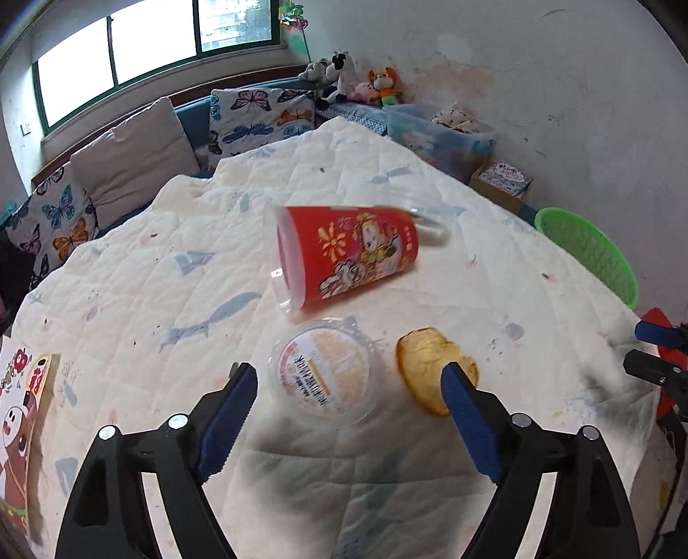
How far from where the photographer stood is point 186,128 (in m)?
1.08

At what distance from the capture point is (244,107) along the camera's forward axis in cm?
113.6

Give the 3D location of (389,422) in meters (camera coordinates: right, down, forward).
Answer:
(0.030, 0.093, 0.160)

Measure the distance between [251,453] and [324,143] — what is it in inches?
18.93

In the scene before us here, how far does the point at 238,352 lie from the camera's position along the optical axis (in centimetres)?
19.5

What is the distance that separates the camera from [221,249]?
27.6cm

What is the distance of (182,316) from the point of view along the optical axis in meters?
0.22

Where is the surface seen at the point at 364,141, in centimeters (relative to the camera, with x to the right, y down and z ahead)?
(3.6, -25.6, 46.1)

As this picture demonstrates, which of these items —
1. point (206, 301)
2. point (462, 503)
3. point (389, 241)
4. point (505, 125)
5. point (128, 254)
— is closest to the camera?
point (462, 503)

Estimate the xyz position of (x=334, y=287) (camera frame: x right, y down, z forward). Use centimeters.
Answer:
(-0.7, 0.6, 19.4)

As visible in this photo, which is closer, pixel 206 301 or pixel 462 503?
pixel 462 503

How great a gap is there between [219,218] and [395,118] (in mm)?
955

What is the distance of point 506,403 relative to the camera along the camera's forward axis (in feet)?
0.53

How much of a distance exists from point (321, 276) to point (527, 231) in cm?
29.4

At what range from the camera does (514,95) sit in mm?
742

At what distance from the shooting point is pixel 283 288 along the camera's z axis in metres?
0.24

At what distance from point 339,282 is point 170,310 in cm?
16.6

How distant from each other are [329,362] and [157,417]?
14.7 centimetres

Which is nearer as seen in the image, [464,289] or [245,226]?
[464,289]

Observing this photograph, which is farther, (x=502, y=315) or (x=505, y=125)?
(x=505, y=125)

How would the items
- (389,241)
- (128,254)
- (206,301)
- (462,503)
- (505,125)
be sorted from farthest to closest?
1. (505,125)
2. (128,254)
3. (206,301)
4. (389,241)
5. (462,503)

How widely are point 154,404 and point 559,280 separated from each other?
1.383ft

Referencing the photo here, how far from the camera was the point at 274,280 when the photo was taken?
0.24 m
